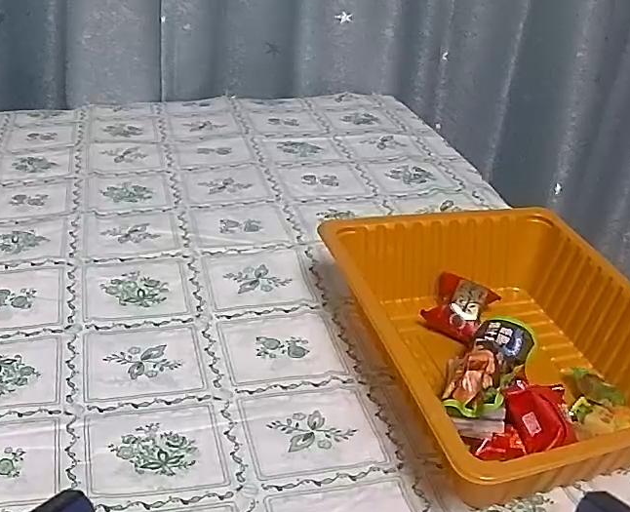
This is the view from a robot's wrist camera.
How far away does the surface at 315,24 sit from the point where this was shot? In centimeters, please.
99 centimeters

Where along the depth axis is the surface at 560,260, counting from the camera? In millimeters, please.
583 millimeters

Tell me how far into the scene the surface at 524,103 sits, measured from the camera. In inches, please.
46 inches

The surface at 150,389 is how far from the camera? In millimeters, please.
478 millimeters

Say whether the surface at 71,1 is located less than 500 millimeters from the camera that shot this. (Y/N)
N

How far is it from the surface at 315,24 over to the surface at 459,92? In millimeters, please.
294 millimeters

